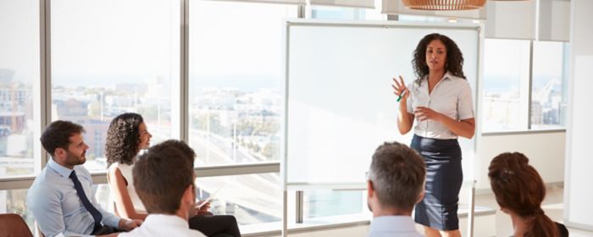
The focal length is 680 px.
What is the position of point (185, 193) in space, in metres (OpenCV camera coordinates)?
(-0.38, 0.25, 2.31)

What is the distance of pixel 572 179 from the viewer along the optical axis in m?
6.46

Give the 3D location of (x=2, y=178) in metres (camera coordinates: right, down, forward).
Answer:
(-1.94, 0.39, 4.48)

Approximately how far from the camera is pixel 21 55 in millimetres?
4480

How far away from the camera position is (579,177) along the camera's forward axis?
6.41m

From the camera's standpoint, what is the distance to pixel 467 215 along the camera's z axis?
618 centimetres

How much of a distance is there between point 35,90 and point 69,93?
0.24 metres

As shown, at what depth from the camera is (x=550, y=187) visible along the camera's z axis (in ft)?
30.6

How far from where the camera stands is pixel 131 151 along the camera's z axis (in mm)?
3766

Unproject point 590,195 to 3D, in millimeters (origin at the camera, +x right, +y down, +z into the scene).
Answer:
(2737, 715, 6352)

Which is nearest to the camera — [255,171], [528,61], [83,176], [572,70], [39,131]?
[83,176]

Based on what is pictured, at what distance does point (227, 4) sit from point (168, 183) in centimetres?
314

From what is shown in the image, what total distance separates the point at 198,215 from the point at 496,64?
234 inches

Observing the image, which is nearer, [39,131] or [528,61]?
[39,131]

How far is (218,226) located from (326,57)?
1863mm

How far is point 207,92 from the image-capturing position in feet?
17.2

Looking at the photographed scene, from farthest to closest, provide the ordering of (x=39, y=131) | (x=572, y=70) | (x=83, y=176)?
(x=572, y=70) > (x=39, y=131) > (x=83, y=176)

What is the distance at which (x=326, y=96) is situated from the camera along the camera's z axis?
512 centimetres

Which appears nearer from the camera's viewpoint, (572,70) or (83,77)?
(83,77)

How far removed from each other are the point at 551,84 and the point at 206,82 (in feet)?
19.1

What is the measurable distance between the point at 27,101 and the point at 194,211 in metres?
1.61

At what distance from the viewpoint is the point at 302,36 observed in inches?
197

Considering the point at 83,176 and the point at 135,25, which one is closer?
the point at 83,176
